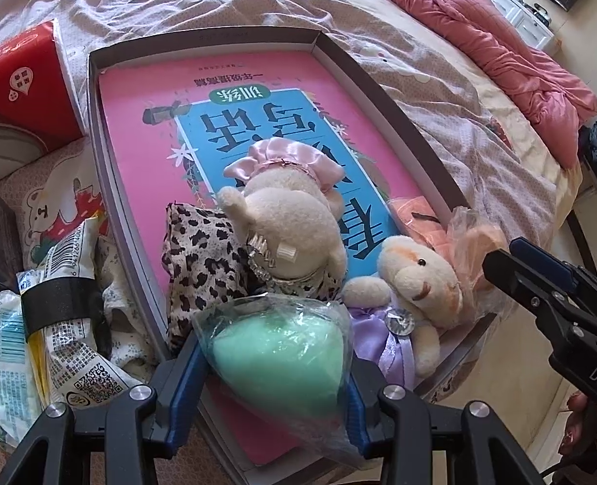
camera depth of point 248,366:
8.8 cm
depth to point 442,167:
21.4 cm
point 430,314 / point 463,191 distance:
15.9 cm
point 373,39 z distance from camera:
34.8 cm
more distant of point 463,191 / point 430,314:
Point 463,191
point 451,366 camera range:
14.5 cm
